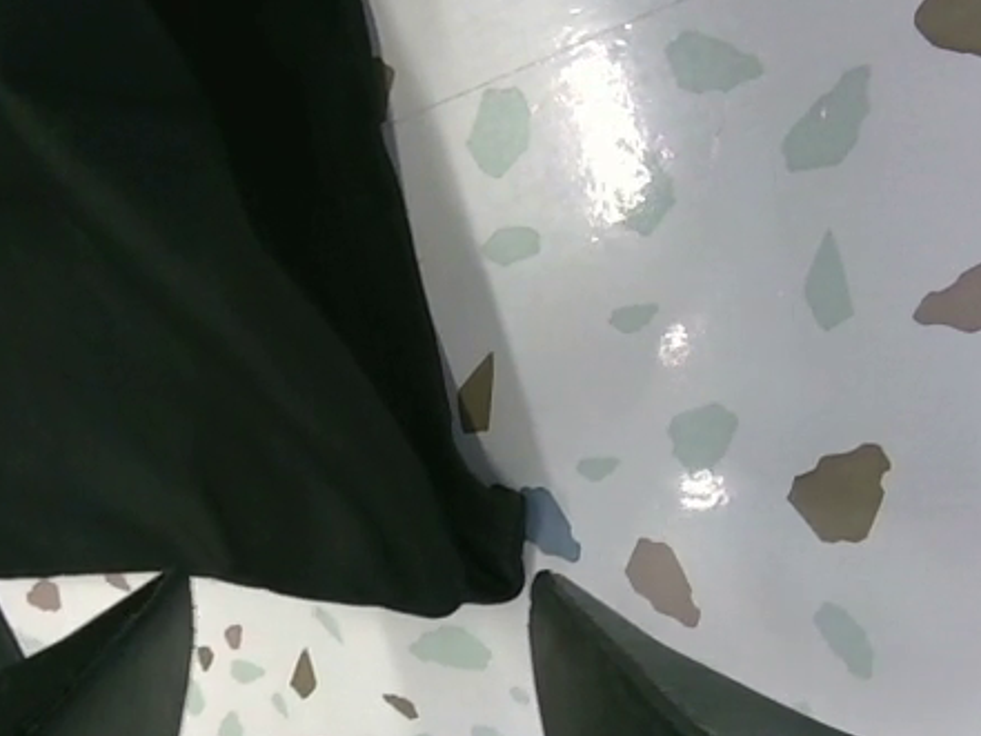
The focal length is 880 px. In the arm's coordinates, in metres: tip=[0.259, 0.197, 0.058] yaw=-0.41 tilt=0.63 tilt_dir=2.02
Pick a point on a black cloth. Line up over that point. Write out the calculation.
Black cloth: at (34, 285)
Going straight down, the gripper lands at: (441, 510)
Gap right in the picture ~ -0.102 m
Gap up in the picture ~ 0.033 m
Picture right, in the arm's axes = (cos(yaw), sin(yaw)) = (cos(-0.41), sin(-0.41)) = (0.917, -0.399)
Picture up, in the arm's axes = (-sin(yaw), cos(yaw)) = (0.399, 0.917)
Move = gap right * picture right + gap up * picture up = -0.102 * (0.917, -0.399) + 0.033 * (0.399, 0.917) = (-0.080, 0.071) m
Goal = tip + move = (0.259, 0.197) + (-0.080, 0.071) = (0.179, 0.268) m
Length of the move = sqrt((-0.080)**2 + 0.071**2) = 0.107 m
Lined up already (within 0.02 m)? 0.107 >= 0.02, so no
